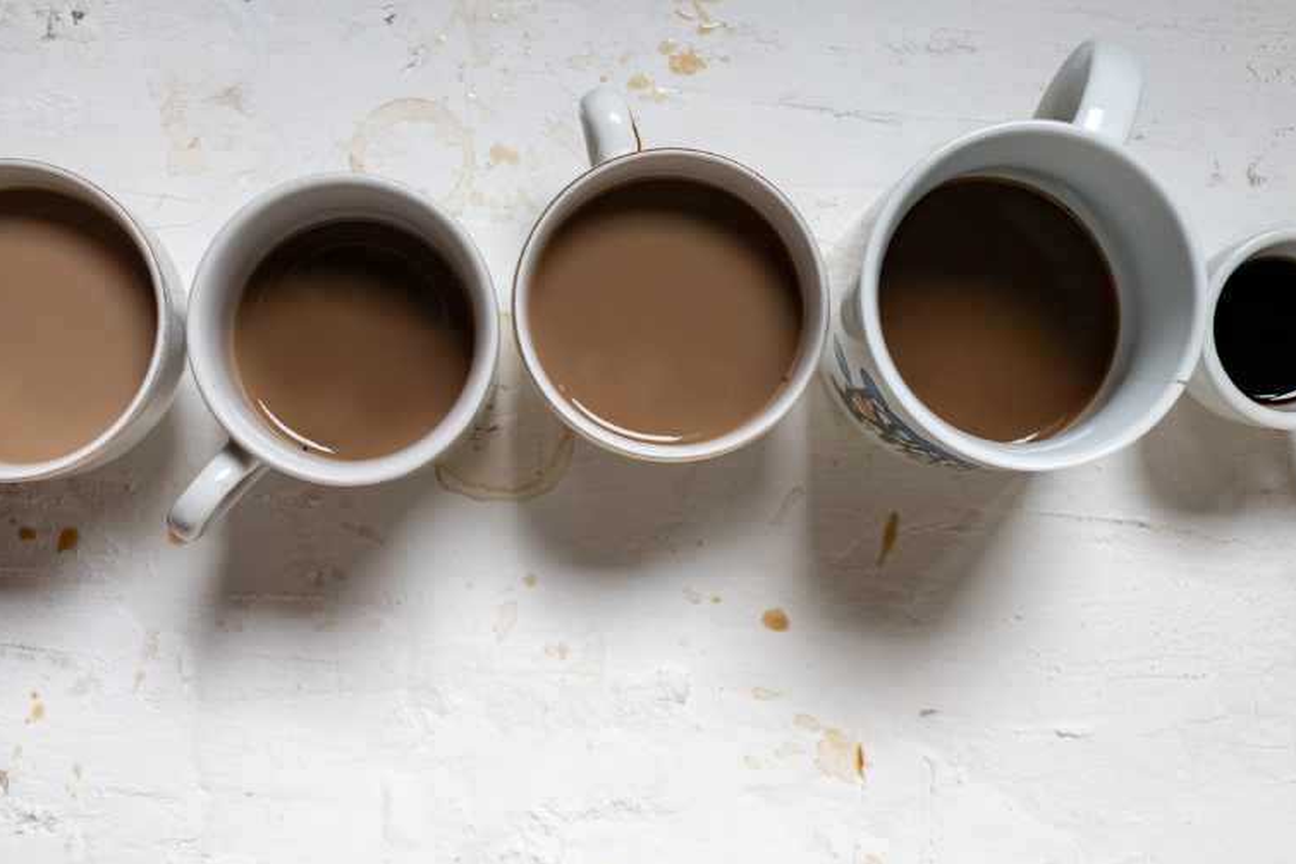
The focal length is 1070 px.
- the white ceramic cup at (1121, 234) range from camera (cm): 28.4
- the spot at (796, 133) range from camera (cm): 32.9
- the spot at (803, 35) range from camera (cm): 33.0
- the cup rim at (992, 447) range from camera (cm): 25.5
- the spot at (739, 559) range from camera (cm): 32.7
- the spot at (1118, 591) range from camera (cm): 33.2
